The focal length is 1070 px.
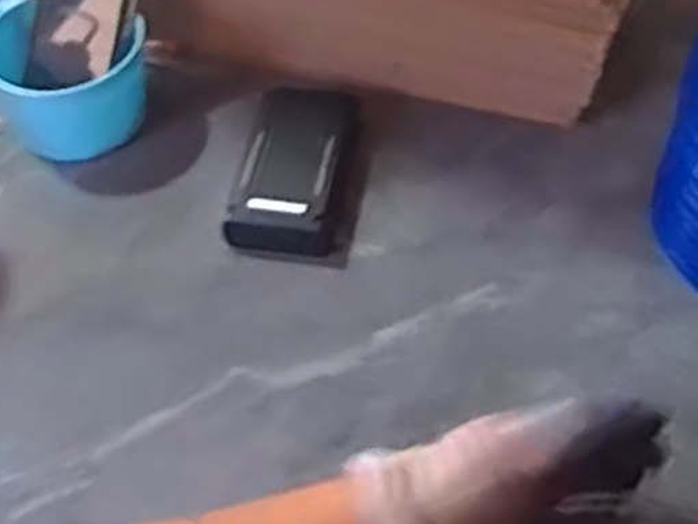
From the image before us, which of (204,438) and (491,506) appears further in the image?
(204,438)

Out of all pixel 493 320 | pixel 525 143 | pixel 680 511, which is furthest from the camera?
pixel 525 143

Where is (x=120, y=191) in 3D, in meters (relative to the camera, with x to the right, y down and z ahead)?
(-0.157, -0.049, 0.728)

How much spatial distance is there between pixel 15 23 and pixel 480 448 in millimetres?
470

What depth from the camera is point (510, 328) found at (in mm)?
662

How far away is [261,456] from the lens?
621 millimetres

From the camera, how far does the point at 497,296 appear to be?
2.226ft

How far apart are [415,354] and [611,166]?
0.201 meters

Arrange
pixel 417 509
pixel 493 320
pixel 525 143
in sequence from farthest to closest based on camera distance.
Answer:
pixel 525 143, pixel 493 320, pixel 417 509

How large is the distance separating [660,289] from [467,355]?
136 mm

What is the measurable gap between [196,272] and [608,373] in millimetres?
262

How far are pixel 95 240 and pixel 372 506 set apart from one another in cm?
32.3

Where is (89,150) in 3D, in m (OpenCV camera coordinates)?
(-0.184, -0.079, 0.748)

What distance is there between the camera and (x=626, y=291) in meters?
0.686

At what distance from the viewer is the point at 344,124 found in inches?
29.23

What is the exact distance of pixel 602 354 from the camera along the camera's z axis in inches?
25.89

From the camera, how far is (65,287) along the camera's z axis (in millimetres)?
689

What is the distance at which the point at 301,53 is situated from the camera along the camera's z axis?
783 mm

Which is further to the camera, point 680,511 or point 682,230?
point 682,230

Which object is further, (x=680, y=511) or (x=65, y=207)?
(x=65, y=207)

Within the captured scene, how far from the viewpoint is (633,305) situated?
681mm

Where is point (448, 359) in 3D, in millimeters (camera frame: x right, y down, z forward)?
(58, 57, 646)

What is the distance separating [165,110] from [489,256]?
11.20 inches
